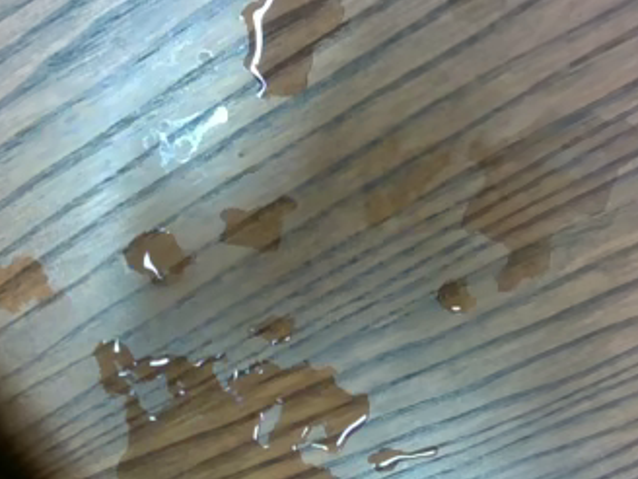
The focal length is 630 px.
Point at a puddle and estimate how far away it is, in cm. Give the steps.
Pixel: (294, 14)
Edge pixels: (244, 13), (312, 52)
Span in pixels = √((312 − 244)² + (52 − 13)²) = 78 px
Actual span ≈ 2.0 cm
Distance from the camera = focal length × actual span / span in pixels = 630 × 2.0 / 78 = 16.2 cm
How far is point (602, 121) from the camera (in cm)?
16.8
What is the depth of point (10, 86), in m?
0.171
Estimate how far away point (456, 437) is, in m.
0.199
